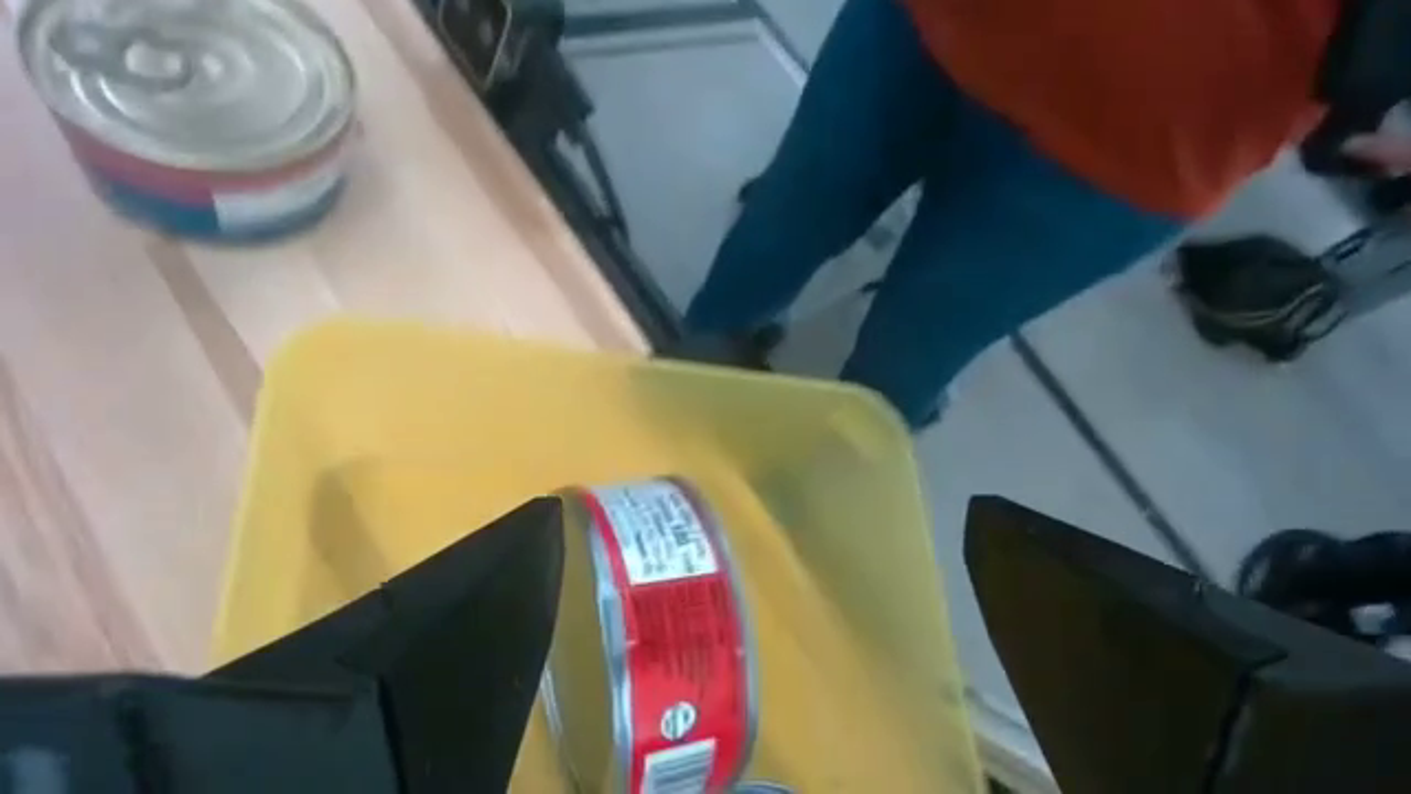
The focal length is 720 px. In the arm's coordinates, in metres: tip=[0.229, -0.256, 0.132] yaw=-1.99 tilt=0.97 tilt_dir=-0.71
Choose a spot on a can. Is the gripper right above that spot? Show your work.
Can: at (192, 89)
Where the gripper would land: (570, 693)
Error right in the picture ≈ -0.146 m
Error up in the picture ≈ 0.155 m
Picture right, in the arm's axes = (cos(yaw), sin(yaw)) = (cos(-1.99), sin(-1.99)) = (-0.407, -0.913)
Picture up, in the arm's axes = (-sin(yaw), cos(yaw)) = (0.913, -0.407)
Move = error right * picture right + error up * picture up = -0.146 * (-0.407, -0.913) + 0.155 * (0.913, -0.407) = (0.201, 0.070) m
Target = tip + move = (0.229, -0.256) + (0.201, 0.070) = (0.430, -0.186) m
Distance to move = sqrt(0.201^2 + 0.070^2) = 0.213 m
Lined up (within 0.02 m)? 0.213 >= 0.02, so no
